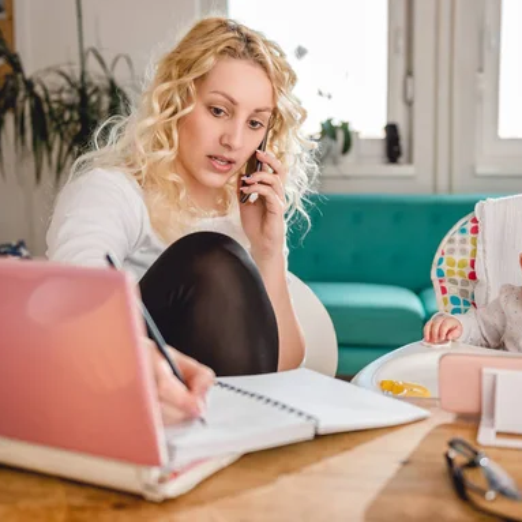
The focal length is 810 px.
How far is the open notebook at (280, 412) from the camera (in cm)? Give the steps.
Edges: (167, 460), (427, 411)
True size ~ 27.5 cm
Size in pixels = sqrt((427 - 167)**2 + (460 - 411)**2) = 265 px
Depth = focal length * true size / size in pixels = 810 * 27.5 / 265 = 84.1 cm
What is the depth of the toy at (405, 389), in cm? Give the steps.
Edges: (378, 385), (431, 393)
True size ~ 8.0 cm
Size in pixels = sqrt((431 - 378)**2 + (393 - 385)**2) = 54 px
Depth = focal length * true size / size in pixels = 810 * 8.0 / 54 = 120.0 cm
